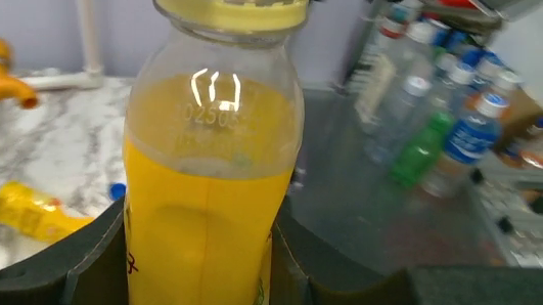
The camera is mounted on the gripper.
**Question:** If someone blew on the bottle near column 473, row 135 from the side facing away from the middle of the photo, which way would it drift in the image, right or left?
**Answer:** left

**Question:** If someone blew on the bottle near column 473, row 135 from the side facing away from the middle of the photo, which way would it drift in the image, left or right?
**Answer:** left

